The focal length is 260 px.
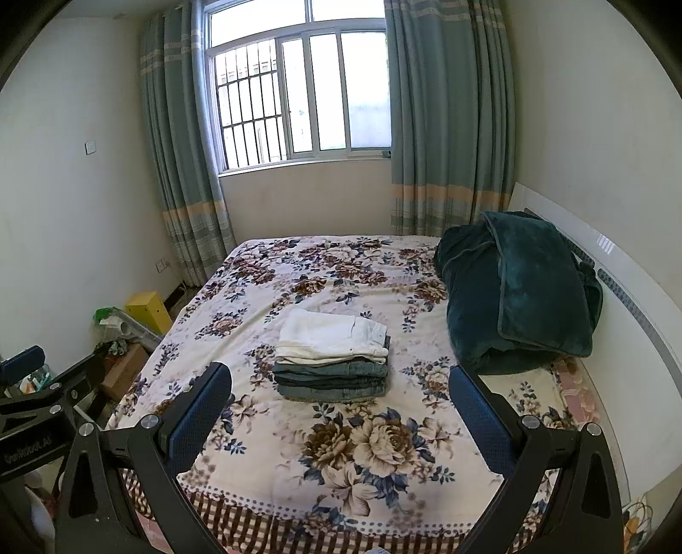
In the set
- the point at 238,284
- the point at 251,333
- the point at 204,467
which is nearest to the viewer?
the point at 204,467

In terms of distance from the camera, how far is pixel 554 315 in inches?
23.84

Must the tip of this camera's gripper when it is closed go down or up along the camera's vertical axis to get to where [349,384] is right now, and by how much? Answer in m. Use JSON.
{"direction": "down", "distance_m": 0.226}

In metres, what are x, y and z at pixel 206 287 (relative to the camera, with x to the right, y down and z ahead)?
(-0.735, -0.026, 1.353)

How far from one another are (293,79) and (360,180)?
3.193 ft

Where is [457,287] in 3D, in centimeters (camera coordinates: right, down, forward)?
(46.3, -2.1, 92.3)

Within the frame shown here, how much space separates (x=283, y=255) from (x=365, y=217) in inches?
28.04

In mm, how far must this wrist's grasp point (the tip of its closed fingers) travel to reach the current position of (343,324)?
643

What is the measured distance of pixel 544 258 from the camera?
27.66 inches

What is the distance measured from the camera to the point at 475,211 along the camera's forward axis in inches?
62.60

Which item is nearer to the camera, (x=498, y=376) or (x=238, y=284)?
(x=498, y=376)

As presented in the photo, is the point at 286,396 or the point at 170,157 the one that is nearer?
the point at 286,396

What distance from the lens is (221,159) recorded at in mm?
1878

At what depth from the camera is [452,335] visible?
0.88 meters

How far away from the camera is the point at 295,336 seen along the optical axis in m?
0.72

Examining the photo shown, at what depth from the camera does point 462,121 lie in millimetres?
1256

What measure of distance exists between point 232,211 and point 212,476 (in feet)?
6.65

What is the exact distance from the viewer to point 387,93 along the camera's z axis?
141.3 centimetres

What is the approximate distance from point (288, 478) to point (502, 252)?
102.6 cm

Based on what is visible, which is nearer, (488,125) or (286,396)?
(286,396)

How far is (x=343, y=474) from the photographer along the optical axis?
56.2 cm

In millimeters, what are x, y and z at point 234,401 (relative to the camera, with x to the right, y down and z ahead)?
(-334, 359, 756)

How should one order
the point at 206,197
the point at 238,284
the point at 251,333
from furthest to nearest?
1. the point at 206,197
2. the point at 238,284
3. the point at 251,333

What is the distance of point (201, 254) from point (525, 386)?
2.41 meters

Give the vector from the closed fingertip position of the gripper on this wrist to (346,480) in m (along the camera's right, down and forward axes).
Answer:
(0.024, 0.451, 0.418)

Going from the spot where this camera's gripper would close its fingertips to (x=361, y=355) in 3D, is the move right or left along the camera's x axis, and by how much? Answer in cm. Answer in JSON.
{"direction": "right", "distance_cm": 6.4}

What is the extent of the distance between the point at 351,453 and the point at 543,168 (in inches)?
65.82
